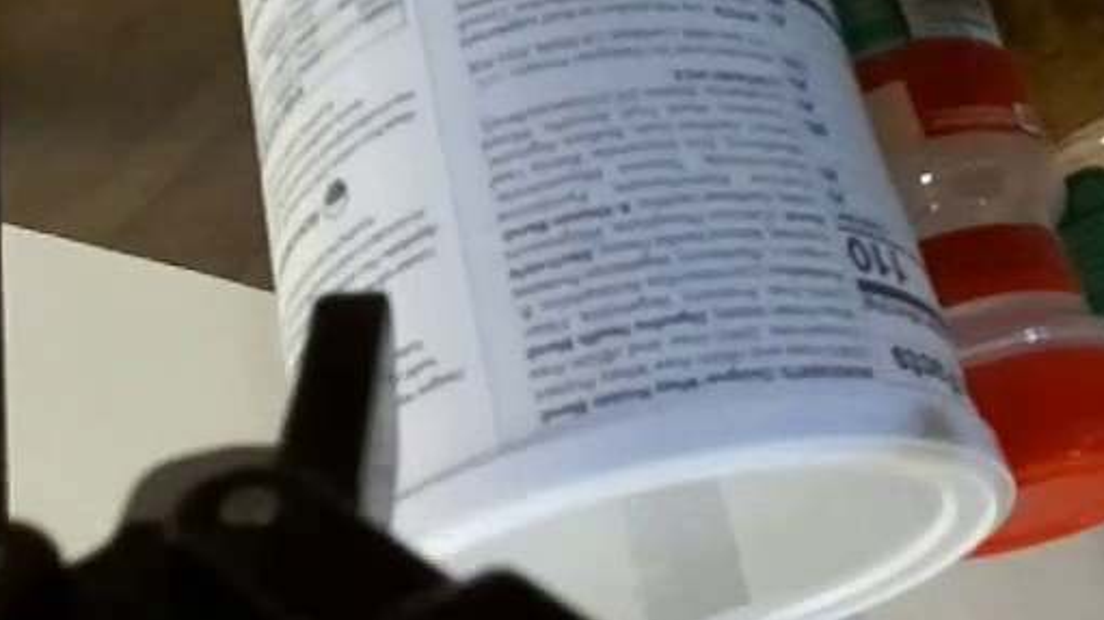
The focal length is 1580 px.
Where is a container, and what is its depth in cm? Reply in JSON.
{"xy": [571, 158], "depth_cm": 21.2}
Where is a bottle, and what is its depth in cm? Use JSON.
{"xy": [1051, 370], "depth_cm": 26.0}
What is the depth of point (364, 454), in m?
0.13
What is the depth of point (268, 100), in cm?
25.3
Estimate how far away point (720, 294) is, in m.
0.20
